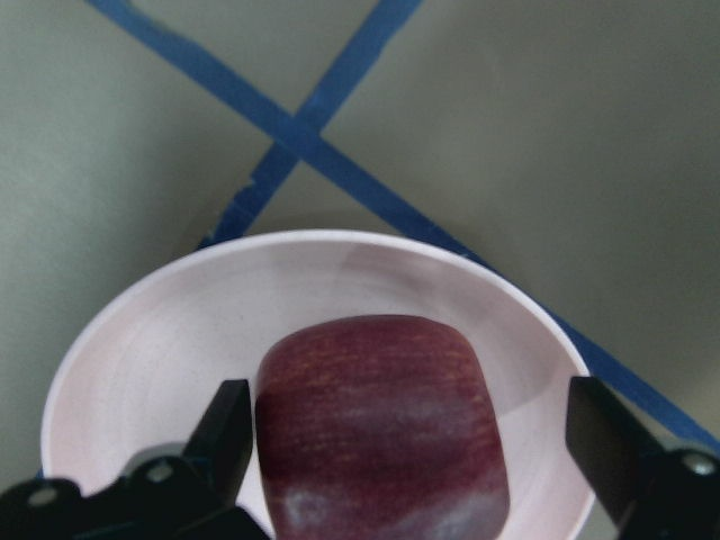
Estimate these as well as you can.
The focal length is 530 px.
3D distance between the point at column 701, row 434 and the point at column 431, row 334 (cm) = 15
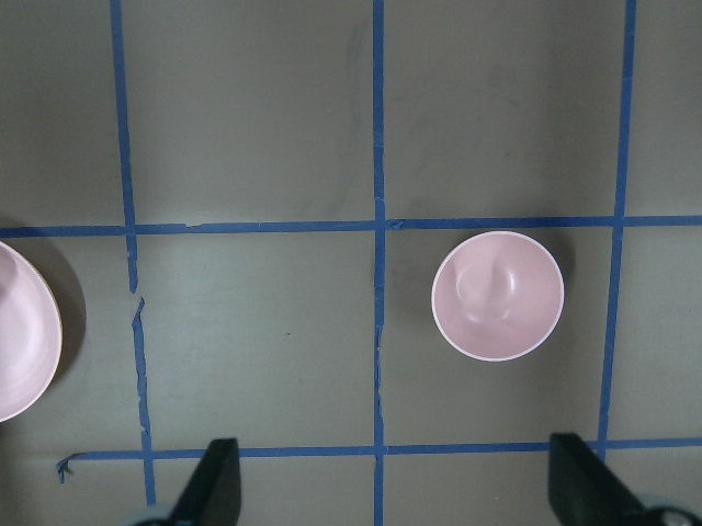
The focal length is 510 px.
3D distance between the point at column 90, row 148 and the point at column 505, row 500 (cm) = 56
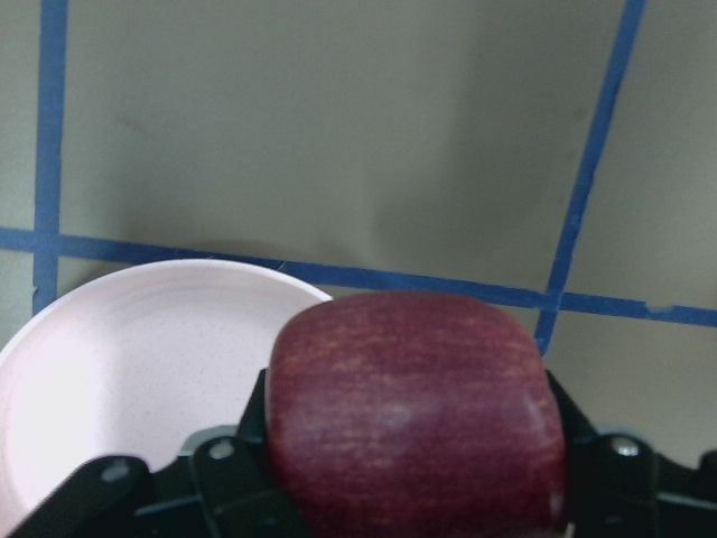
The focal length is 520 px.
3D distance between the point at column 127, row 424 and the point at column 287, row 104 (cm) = 17
